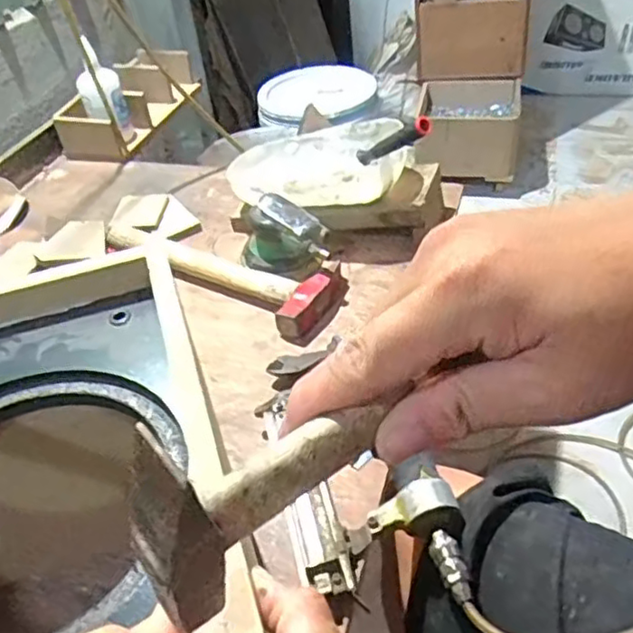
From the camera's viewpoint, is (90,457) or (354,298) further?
(354,298)

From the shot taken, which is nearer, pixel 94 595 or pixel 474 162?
pixel 94 595

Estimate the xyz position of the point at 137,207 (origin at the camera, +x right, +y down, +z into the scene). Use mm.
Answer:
(-259, -158, 947)

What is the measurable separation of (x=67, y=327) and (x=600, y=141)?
1.922 metres

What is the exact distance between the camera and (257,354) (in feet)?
2.487

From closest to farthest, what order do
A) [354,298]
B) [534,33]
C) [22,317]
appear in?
[22,317]
[354,298]
[534,33]

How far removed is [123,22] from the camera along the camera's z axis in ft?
4.461

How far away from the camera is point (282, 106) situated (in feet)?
5.131

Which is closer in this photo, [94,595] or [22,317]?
[22,317]

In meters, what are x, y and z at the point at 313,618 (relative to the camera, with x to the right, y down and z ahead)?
(-0.001, 0.114, 0.247)

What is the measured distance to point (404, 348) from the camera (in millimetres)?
210

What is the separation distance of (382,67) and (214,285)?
1.516 metres

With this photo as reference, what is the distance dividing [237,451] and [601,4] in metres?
1.922

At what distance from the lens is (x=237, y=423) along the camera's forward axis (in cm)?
68.6

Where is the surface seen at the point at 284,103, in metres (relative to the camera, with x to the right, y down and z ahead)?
(-0.077, -0.510, 1.565)

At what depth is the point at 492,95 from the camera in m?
1.832

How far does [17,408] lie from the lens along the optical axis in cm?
37.4

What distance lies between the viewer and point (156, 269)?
0.405m

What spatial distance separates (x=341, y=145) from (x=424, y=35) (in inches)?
41.53

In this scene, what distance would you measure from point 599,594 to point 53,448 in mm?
421

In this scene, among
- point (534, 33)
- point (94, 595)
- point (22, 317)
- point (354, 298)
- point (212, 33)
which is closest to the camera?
point (22, 317)

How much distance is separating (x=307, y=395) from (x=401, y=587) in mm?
450

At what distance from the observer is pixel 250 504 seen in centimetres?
20.1
